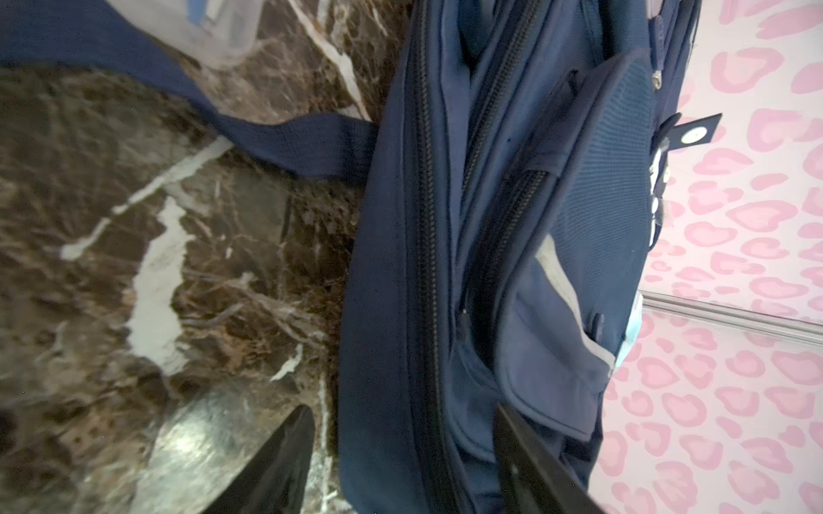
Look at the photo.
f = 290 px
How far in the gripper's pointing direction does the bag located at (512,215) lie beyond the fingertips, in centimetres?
roughly 4 centimetres

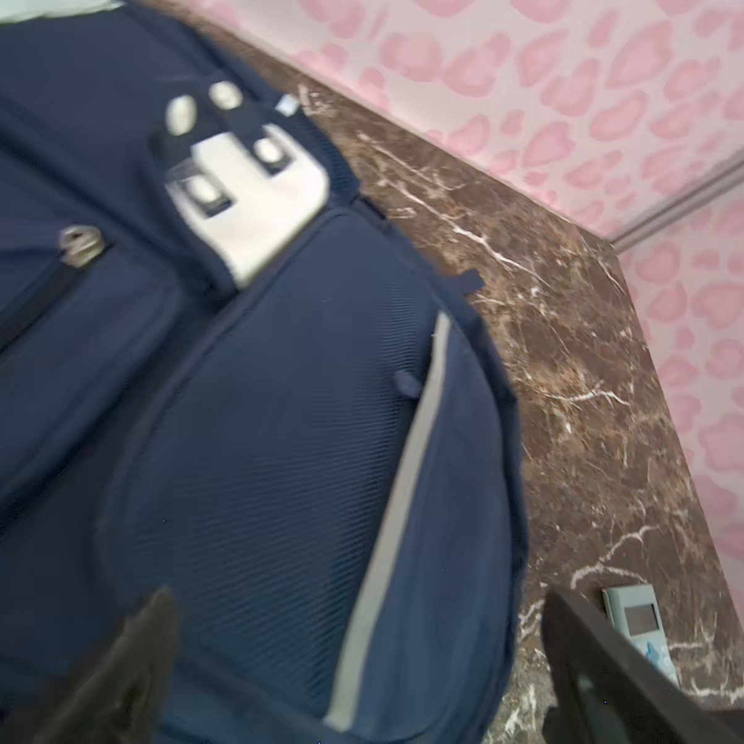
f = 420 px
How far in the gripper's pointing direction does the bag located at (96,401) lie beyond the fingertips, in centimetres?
roughly 7 centimetres

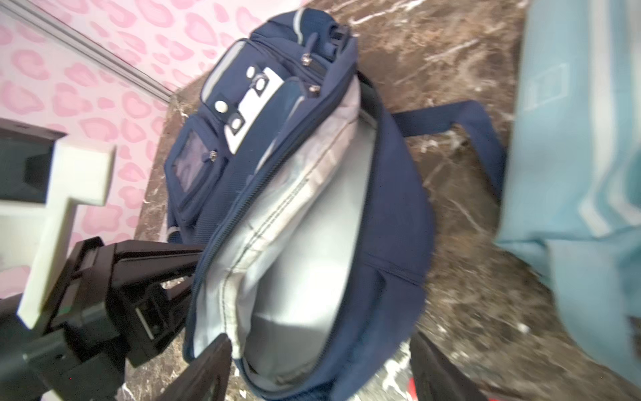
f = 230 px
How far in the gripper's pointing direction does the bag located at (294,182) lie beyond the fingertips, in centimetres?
roughly 6 centimetres

